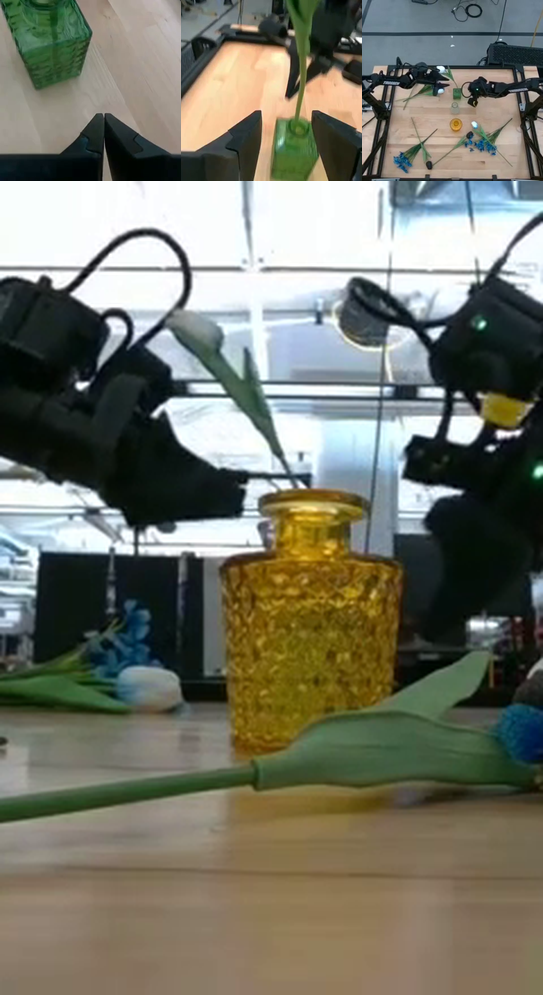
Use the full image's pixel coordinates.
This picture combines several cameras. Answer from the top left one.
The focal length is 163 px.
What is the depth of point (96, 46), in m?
0.19
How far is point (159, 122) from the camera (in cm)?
17.3
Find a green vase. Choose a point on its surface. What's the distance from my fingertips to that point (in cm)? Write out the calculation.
Where the fingertips would meet: pixel (105, 118), depth ≈ 10.9 cm
Green vase: pixel (45, 40), depth ≈ 10.3 cm
Ahead = object depth - fingertip depth = 10.3 - 10.9 = -0.6 cm
Right of the fingertips ≈ -3.8 cm
Down from the fingertips ≈ -5.0 cm
Straight-line distance = √(ahead² + right² + down²) = √((-0.6)² + (-3.8)² + (-5.0)²) = 6.3 cm
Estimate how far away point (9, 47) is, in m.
0.17
